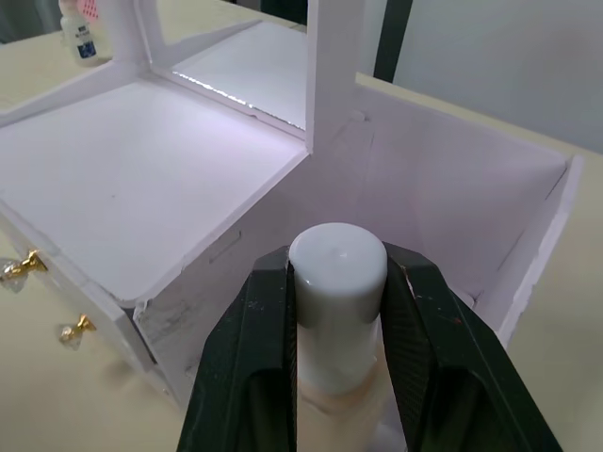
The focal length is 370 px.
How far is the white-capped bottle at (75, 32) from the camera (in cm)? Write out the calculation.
Real span ≈ 3.4 cm
Edge pixels: (64, 36), (88, 29)
Span in the image = √((88 - 64)² + (36 - 29)²) = 25 px
Distance from the camera = focal length · real span / span in the image = 370 · 3.4 / 25 = 50.3 cm
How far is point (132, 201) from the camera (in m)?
0.16
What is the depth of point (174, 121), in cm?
21.3
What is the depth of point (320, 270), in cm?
8.2
